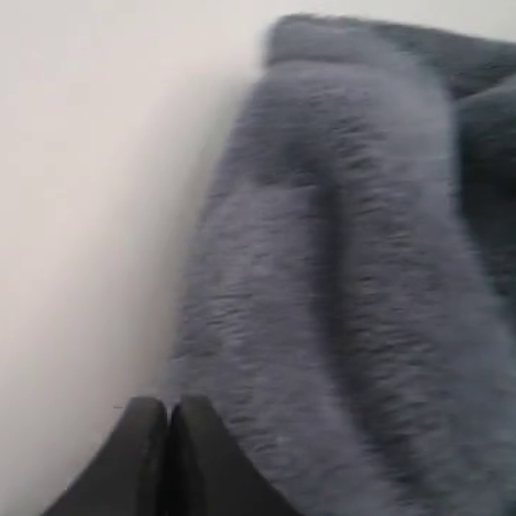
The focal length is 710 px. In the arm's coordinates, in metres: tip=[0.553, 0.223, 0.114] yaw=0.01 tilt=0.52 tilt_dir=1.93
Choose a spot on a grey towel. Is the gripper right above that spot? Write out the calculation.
Grey towel: at (403, 323)
Going straight down, the gripper lands at: (228, 434)
Gap right in the picture ≈ 0.044 m
Gap up in the picture ≈ 0.031 m
Picture right, in the arm's axes = (cos(yaw), sin(yaw)) = (cos(0.01), sin(0.01)) = (1.000, 0.010)
Picture up, in the arm's axes = (-sin(yaw), cos(yaw)) = (-0.010, 1.000)
Move = gap right · picture right + gap up · picture up = 0.044 · (1.000, 0.010) + 0.031 · (-0.010, 1.000) = (0.044, 0.031) m
New position = tip + move = (0.553, 0.223) + (0.044, 0.031) = (0.597, 0.254) m
Distance to move = √(0.044² + 0.031²) = 0.054 m
Lined up (within 0.02 m)? 0.054 ≥ 0.02, so no
